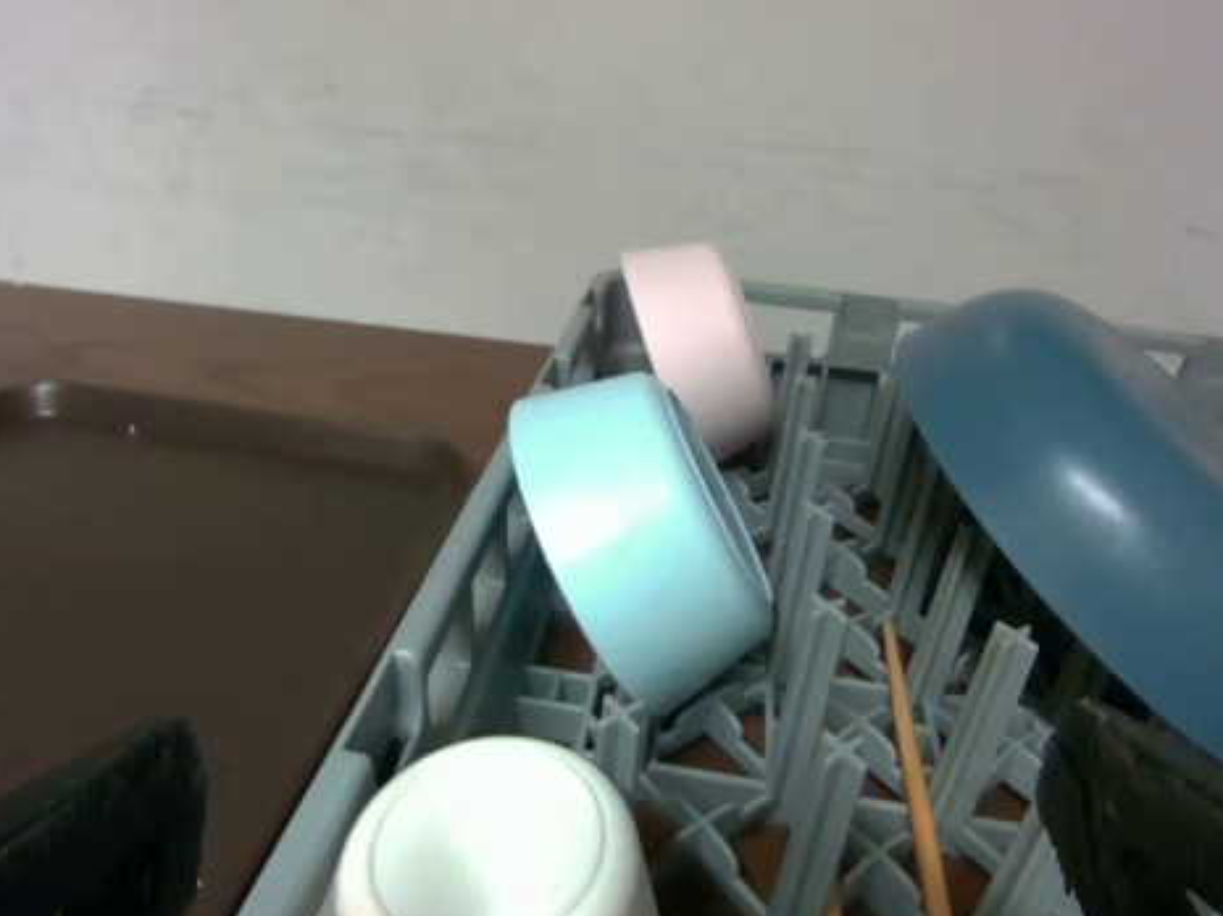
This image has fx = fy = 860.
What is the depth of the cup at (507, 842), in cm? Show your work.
Physical size ≈ 5.5 cm
Edge pixels: (345, 842), (637, 842)
Apparent size = 637 − 345 = 292 px
Depth = focal length × physical size / apparent size = 860 × 5.5 / 292 = 16.2 cm
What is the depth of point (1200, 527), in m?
0.24
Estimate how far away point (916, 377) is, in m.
0.30
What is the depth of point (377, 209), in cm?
60.2
